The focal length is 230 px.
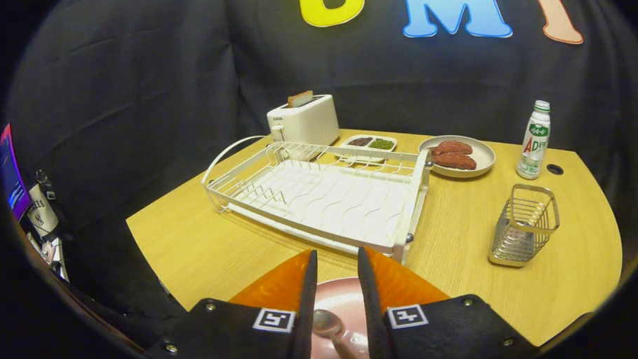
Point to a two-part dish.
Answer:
(369, 145)

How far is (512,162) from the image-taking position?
1.422ft

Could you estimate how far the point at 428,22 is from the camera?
468 millimetres

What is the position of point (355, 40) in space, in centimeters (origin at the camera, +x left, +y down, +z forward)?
(-11.4, -53.3, 63.2)

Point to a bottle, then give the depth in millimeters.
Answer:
(533, 140), 309 millimeters

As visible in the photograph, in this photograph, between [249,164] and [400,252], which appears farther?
[249,164]

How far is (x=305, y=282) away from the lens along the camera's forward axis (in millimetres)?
103

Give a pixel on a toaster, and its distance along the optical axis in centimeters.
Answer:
(303, 119), 56.6 centimeters

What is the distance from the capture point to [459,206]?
1.168ft

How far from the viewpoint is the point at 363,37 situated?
0.61 m

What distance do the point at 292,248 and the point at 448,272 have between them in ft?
0.77

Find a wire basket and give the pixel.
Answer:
(525,226)

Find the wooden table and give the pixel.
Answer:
(219,236)

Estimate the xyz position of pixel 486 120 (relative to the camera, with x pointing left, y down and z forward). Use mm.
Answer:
(-512, -199, 542)

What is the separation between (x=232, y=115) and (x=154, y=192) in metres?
0.56

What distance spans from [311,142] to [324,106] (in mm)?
133

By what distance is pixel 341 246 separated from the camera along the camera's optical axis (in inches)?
12.30

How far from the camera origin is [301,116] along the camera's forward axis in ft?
1.83

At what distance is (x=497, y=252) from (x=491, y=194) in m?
0.19

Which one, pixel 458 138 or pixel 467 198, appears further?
pixel 458 138

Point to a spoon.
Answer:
[333,333]

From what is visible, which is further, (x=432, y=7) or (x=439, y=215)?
(x=432, y=7)

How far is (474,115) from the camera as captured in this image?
0.56m
